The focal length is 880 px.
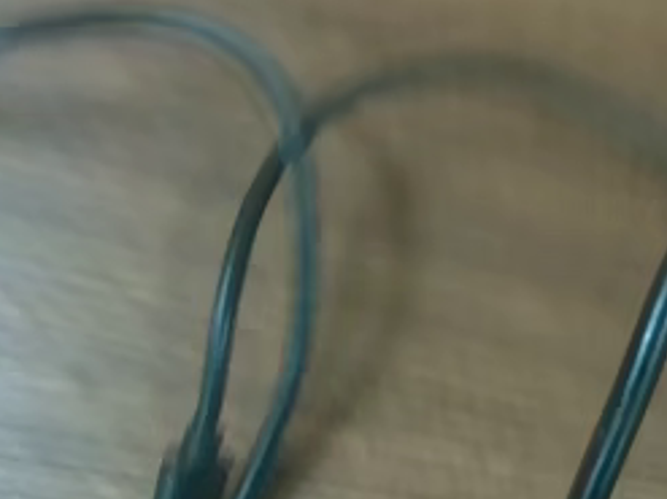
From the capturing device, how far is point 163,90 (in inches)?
6.63

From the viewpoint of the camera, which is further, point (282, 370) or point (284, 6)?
point (284, 6)

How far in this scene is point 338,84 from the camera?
0.551ft

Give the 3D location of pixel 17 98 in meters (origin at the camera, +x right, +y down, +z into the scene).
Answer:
(-0.052, -0.025, 0.169)

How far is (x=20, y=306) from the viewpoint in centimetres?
15.8

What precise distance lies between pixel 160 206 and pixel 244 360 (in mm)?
31

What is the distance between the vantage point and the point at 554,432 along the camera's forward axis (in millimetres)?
147

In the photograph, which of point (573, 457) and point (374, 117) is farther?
point (374, 117)

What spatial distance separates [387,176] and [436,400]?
0.042 meters

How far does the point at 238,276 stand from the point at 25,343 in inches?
1.39

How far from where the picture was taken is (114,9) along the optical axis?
6.82 inches

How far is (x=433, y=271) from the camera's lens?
0.157m

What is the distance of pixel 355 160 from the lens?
163mm

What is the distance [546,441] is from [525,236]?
0.123ft

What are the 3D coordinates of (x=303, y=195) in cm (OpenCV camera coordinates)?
(-0.4, -0.9, 16.2)

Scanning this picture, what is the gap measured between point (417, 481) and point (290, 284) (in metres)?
0.040

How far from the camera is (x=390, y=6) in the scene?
0.565 feet

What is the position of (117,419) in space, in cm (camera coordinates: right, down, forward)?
(-3.4, 2.8, 15.2)

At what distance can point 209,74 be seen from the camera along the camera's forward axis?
0.555ft

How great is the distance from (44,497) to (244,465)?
31 millimetres

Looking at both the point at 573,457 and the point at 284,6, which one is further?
the point at 284,6
